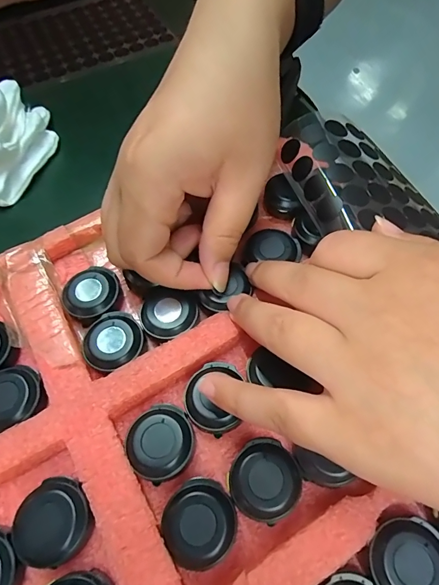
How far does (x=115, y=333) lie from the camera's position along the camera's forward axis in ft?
0.609

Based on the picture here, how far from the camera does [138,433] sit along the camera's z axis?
0.161 m

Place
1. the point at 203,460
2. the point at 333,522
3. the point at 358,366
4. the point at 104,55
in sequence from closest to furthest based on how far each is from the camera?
the point at 358,366
the point at 333,522
the point at 203,460
the point at 104,55

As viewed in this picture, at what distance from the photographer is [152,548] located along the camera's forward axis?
0.462 ft

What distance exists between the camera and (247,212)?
0.585ft

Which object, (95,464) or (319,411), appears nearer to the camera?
(319,411)

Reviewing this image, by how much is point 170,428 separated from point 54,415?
0.172 feet

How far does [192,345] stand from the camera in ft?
0.594

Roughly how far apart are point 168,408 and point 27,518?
6.8cm

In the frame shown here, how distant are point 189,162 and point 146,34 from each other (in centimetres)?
29.6

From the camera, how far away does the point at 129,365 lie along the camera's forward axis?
178 millimetres

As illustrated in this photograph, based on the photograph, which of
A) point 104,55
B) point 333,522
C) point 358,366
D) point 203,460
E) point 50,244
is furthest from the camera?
point 104,55

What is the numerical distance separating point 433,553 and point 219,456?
0.289 ft

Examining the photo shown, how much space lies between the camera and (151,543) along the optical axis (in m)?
0.141

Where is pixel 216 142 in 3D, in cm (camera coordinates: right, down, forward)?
(-0.1, -6.2, 15.6)

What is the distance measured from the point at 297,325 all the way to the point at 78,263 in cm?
14.3

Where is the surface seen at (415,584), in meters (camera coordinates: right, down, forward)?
(0.070, 0.105, 0.129)

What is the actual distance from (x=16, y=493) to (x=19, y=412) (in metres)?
0.034

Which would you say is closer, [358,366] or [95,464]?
[358,366]

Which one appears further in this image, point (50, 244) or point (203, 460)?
point (50, 244)

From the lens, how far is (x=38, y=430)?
164 millimetres

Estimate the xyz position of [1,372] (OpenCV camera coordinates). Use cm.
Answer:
(-10.3, 3.8, 18.0)

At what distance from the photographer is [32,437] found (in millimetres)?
163
